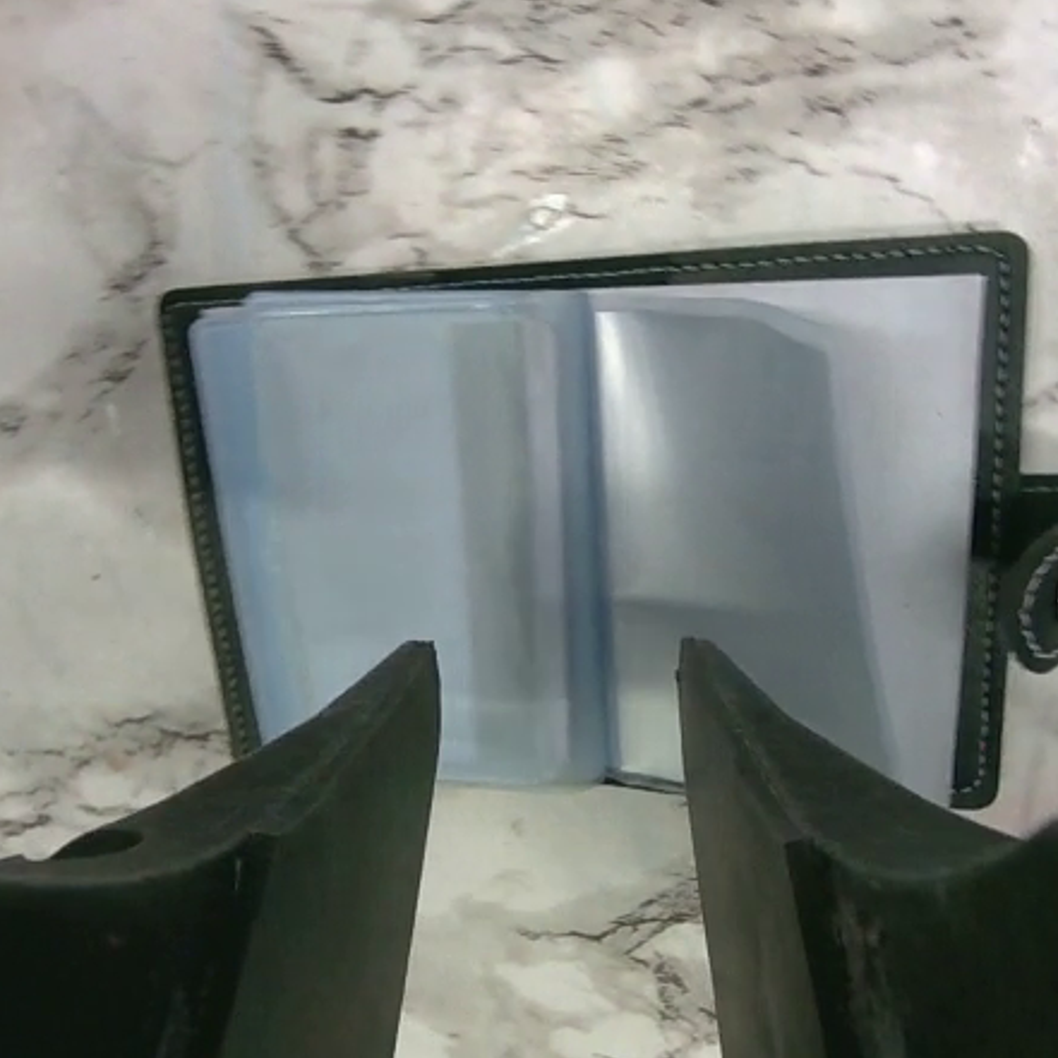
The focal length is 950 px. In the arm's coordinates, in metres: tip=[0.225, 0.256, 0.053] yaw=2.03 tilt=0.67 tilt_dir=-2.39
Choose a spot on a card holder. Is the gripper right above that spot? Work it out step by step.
Card holder: pixel (543, 469)
Going straight down, the gripper lands at: (595, 610)
Error right in the picture ≈ -0.009 m
Error up in the picture ≈ 0.027 m
Picture right, in the arm's axes = (cos(yaw), sin(yaw)) = (cos(2.03), sin(2.03)) = (-0.443, 0.896)
Picture up, in the arm's axes = (-sin(yaw), cos(yaw)) = (-0.896, -0.443)
Move = error right × picture right + error up × picture up = -0.009 × (-0.443, 0.896) + 0.027 × (-0.896, -0.443) = (-0.020, -0.020) m
New position = tip + move = (0.225, 0.256) + (-0.020, -0.020) = (0.205, 0.236) m
Length of the move = √((-0.020)² + (-0.020)²) = 0.028 m
Lined up (within 0.02 m)? 0.028 ≥ 0.02, so no
